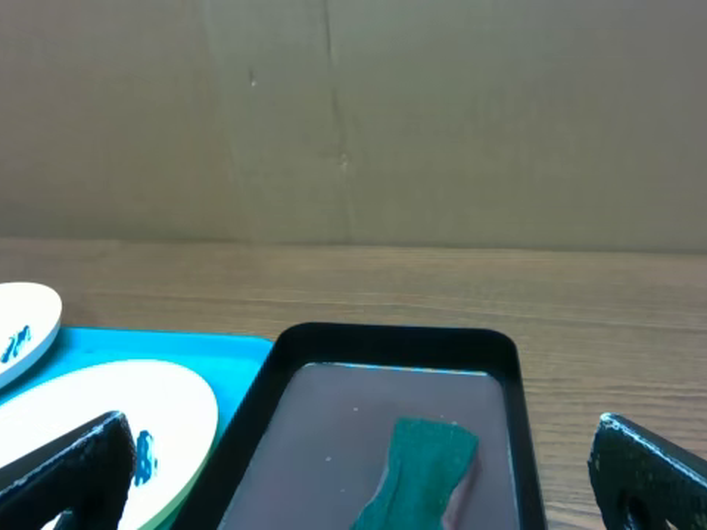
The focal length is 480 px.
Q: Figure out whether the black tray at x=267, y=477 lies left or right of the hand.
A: Confirmed: left.
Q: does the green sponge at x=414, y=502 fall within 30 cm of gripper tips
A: yes
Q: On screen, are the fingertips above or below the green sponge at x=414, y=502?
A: In the shot, the fingertips are above the green sponge at x=414, y=502.
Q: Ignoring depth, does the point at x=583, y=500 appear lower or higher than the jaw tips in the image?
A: In the image, the point at x=583, y=500 appears lower than the jaw tips.
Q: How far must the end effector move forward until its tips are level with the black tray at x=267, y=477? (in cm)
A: 14.8 cm forward.
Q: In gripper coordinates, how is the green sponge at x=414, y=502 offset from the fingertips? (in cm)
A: Move 2.9 cm right, 15.1 cm down and 10.7 cm forward.
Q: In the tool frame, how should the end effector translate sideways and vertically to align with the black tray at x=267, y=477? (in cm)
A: The alignment correction needed for the black tray at x=267, y=477 in the gripper's frame is 6.0 cm left and 18.0 cm down.
